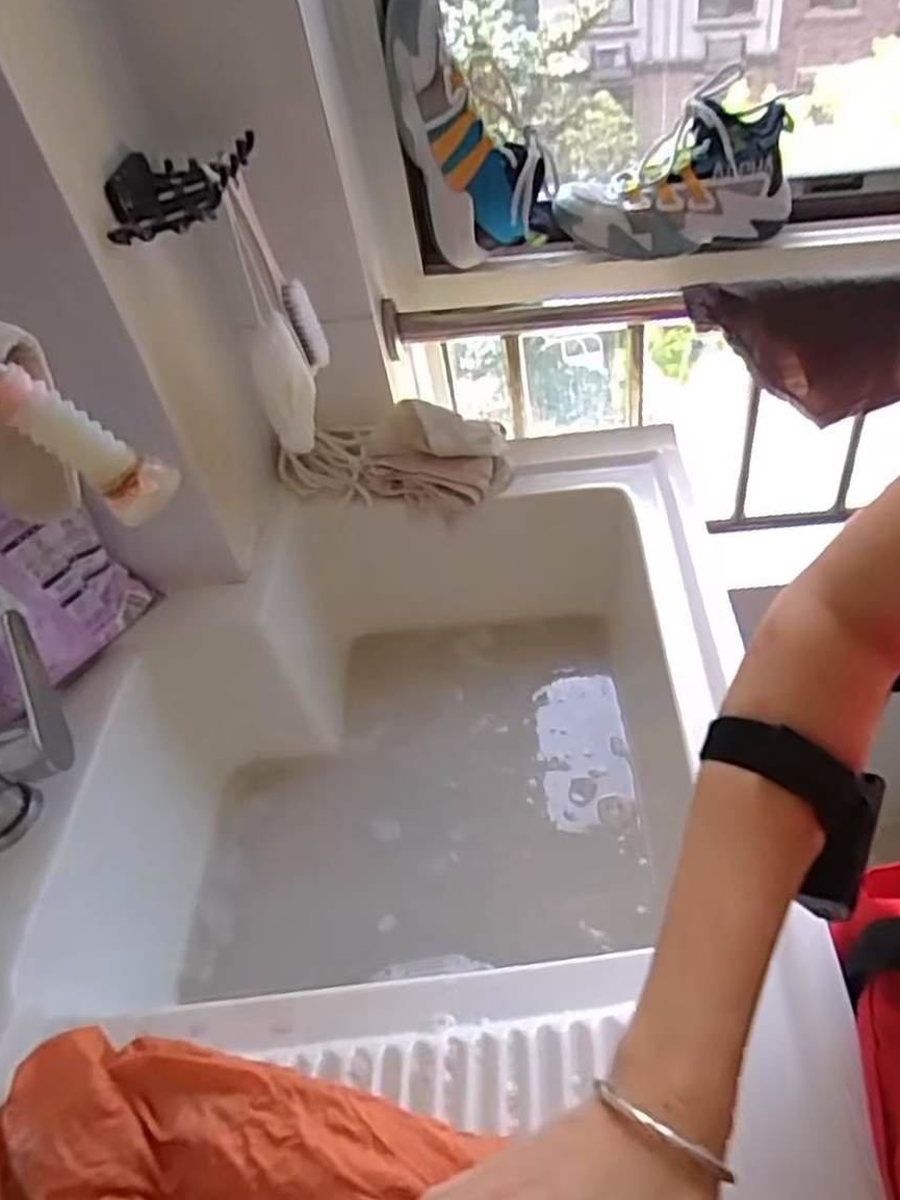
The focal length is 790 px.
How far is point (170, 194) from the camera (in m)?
0.544
